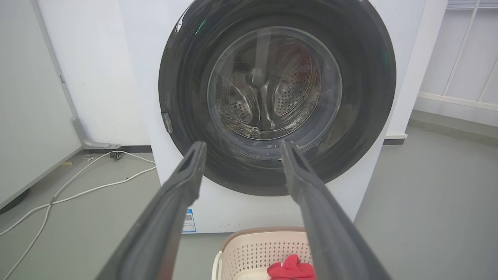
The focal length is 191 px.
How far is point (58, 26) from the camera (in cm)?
84.6
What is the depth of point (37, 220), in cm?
72.0
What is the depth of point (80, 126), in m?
1.07
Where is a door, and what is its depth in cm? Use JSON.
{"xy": [362, 78], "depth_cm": 39.1}
